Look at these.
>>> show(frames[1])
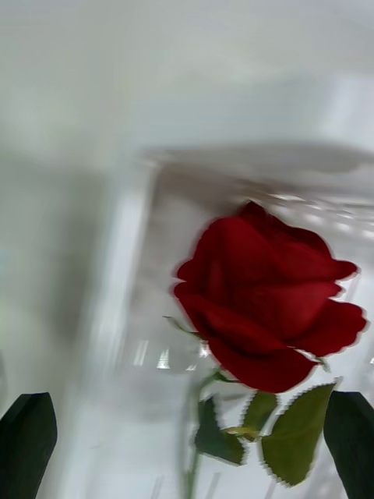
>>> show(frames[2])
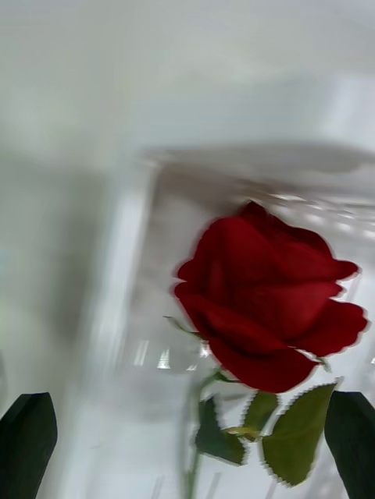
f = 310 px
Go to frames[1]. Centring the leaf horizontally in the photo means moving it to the left.
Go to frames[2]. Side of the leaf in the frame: right.
